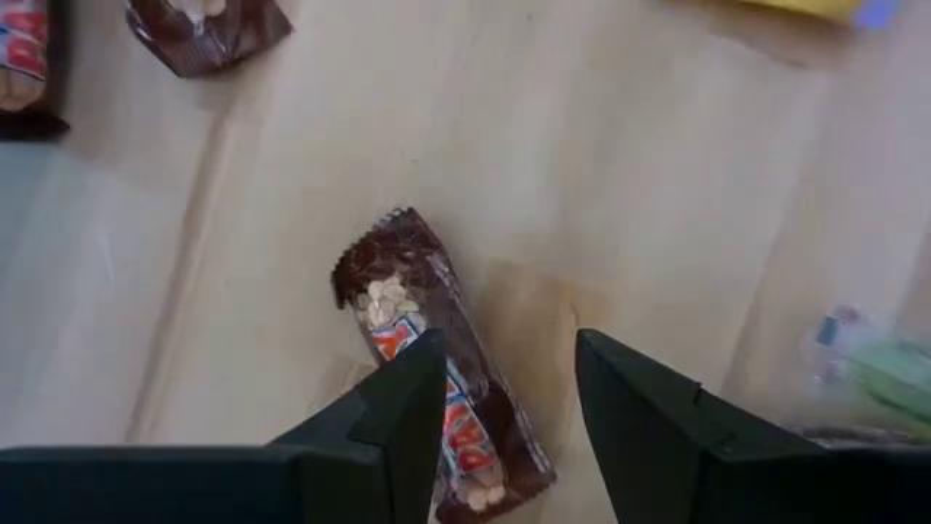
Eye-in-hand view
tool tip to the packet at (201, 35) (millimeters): 135
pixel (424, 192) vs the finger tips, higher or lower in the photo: higher
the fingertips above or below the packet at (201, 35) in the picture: below
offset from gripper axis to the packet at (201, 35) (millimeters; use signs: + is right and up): [-93, 73]
